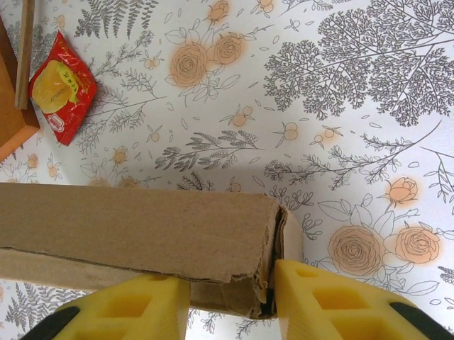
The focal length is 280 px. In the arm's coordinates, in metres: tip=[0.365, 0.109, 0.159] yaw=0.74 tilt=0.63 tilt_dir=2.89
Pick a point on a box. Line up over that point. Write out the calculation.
Box: at (135, 227)
Going straight down, the gripper lands at: (232, 275)
Error right in the image ≈ -0.032 m
Error up in the image ≈ 0.016 m
Image right, in the arm's axes = (cos(yaw), sin(yaw)) = (cos(0.74), sin(0.74)) = (0.738, 0.674)
Image up, in the arm's axes = (-sin(yaw), cos(yaw)) = (-0.674, 0.738)
Move = error right × image right + error up × image up = -0.032 × (0.738, 0.674) + 0.016 × (-0.674, 0.738) = (-0.034, -0.010) m
Goal = tip + move = (0.365, 0.109) + (-0.034, -0.010) = (0.331, 0.099) m
Distance to move = √((-0.034)² + (-0.010)²) = 0.035 m
Already lined up (within 0.02 m)? 0.035 ≥ 0.02, so no
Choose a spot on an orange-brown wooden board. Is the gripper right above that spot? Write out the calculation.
Orange-brown wooden board: at (10, 106)
Going straight down, the gripper lands at: (232, 275)
Error right in the image ≈ -0.332 m
Error up in the image ≈ 0.135 m
Image right, in the arm's axes = (cos(yaw), sin(yaw)) = (cos(0.74), sin(0.74)) = (0.738, 0.674)
Image up, in the arm's axes = (-sin(yaw), cos(yaw)) = (-0.674, 0.738)
Move = error right × image right + error up × image up = -0.332 × (0.738, 0.674) + 0.135 × (-0.674, 0.738) = (-0.336, -0.124) m
Goal = tip + move = (0.365, 0.109) + (-0.336, -0.124) = (0.029, -0.015) m
Distance to move = √((-0.336)² + (-0.124)²) = 0.358 m
Lined up (within 0.02 m)? 0.358 ≥ 0.02, so no
